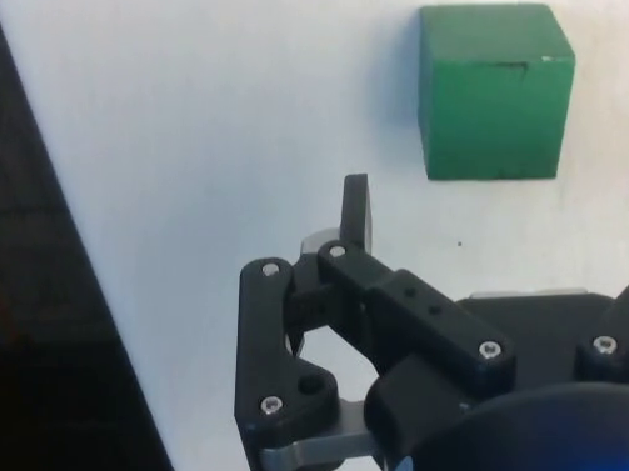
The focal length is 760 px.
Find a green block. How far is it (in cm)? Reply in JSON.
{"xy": [490, 91], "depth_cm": 26.3}
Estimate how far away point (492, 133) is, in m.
0.273
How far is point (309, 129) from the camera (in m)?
0.328
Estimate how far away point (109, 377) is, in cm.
146.1
